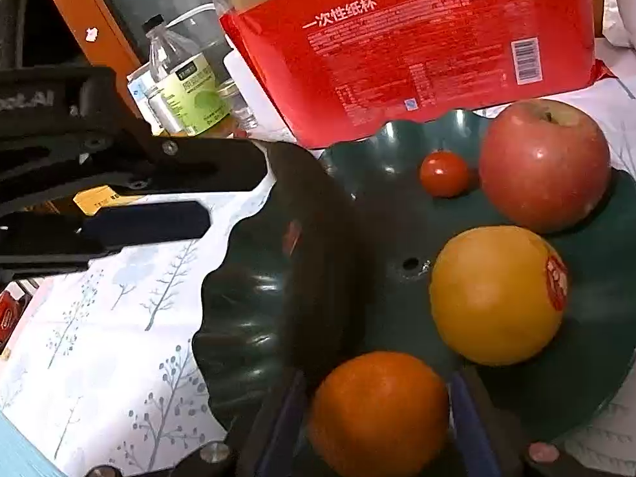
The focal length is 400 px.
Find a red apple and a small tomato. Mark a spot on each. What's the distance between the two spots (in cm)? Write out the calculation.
Red apple: at (545, 165), depth ≈ 15.4 cm
Small tomato: at (444, 173), depth ≈ 22.0 cm
Difference across the image ≈ 3.5 cm
Depth difference = 22.0 − 15.4 = 6.6 cm
Total distance = √(difference across the image² + depth difference²) = √(3.5² + 6.6²) = 7.5 cm
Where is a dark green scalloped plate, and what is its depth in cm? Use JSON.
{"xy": [622, 243], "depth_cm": 15.5}
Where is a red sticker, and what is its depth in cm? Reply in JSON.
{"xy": [556, 284], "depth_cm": 12.8}
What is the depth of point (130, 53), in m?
0.47
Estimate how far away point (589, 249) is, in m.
0.17
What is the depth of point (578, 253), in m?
0.17
